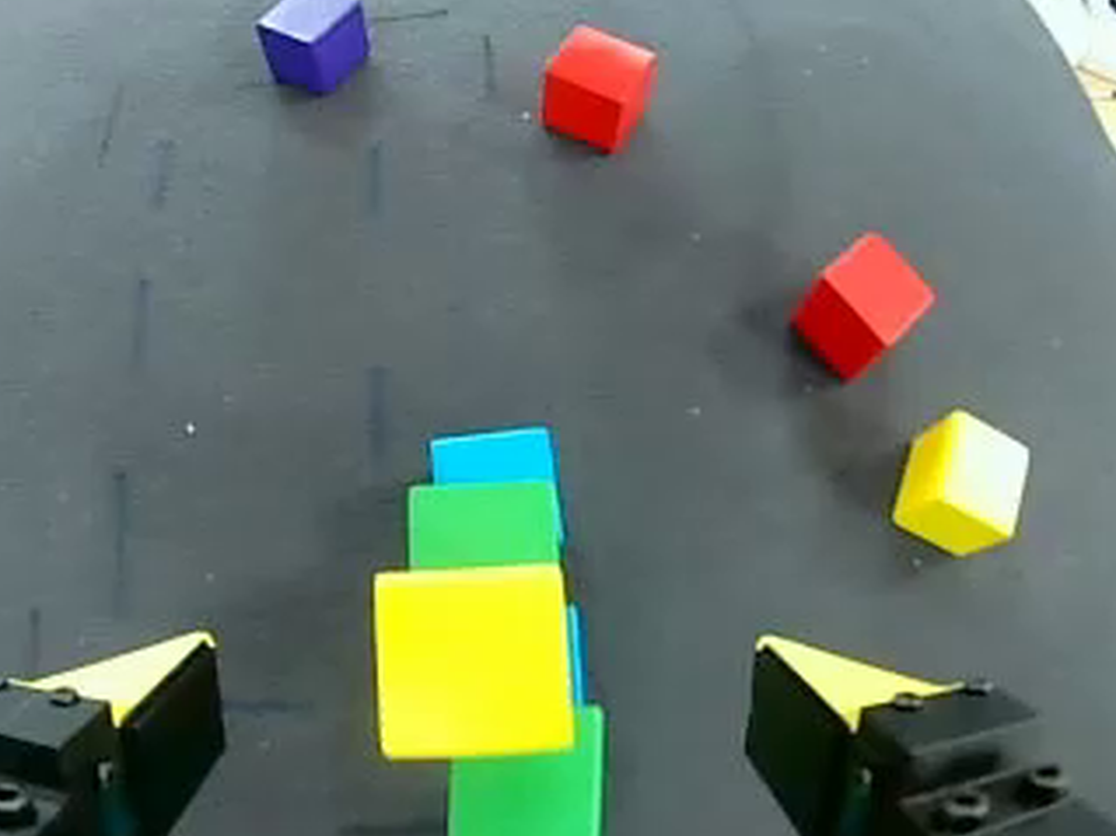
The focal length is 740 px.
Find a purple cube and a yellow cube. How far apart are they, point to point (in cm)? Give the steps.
Purple cube: pixel (313, 33), depth ≈ 24.8 cm
Yellow cube: pixel (474, 669), depth ≈ 11.2 cm
Difference across the image ≈ 18.6 cm
Depth difference = 24.8 − 11.2 = 13.6 cm
Total distance = √(difference across the image² + depth difference²) = √(18.6² + 13.6²) = 23.0 cm
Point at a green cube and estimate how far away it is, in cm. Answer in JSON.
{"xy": [505, 799], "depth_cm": 12.8}
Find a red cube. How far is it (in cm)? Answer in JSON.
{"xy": [599, 75], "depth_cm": 23.8}
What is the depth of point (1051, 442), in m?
0.215
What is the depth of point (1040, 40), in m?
0.306
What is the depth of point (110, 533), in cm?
20.9
